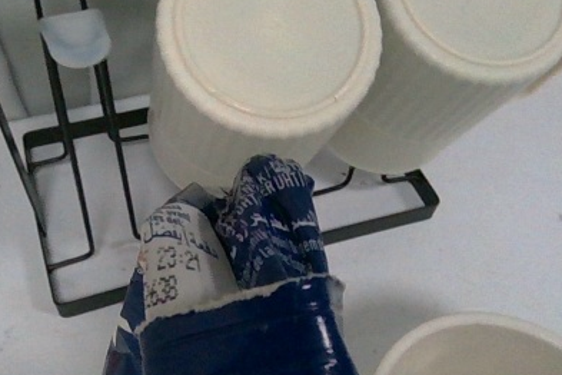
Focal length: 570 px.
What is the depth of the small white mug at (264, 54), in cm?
18.7
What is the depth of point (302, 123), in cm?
18.0
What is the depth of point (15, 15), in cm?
29.9
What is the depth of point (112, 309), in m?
0.30
